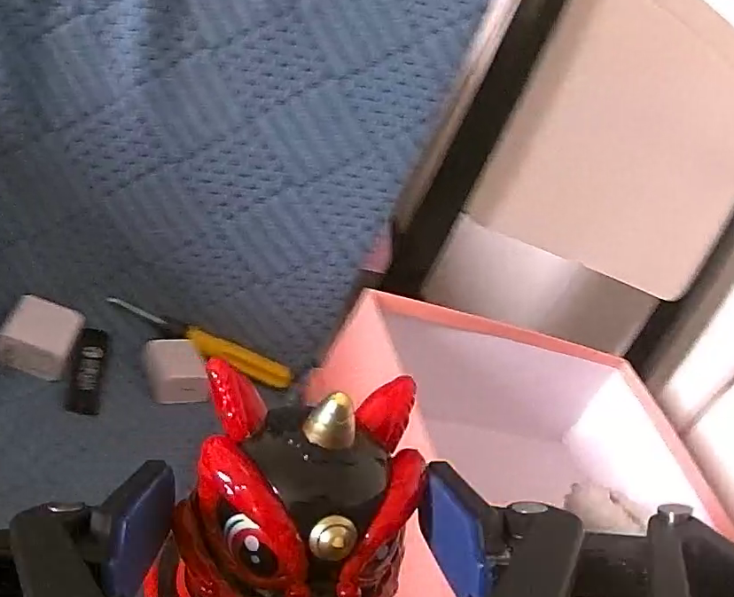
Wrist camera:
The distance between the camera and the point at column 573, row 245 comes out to 0.569m.
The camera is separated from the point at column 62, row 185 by 0.422m.
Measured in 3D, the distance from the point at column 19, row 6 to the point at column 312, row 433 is 0.358m.
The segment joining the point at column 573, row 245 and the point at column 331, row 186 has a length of 0.229m.
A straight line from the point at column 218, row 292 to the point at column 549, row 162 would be 0.281m long.
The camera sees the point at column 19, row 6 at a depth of 0.346m.
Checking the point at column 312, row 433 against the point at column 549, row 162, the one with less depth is the point at column 312, row 433.
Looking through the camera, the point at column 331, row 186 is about 0.476m away.
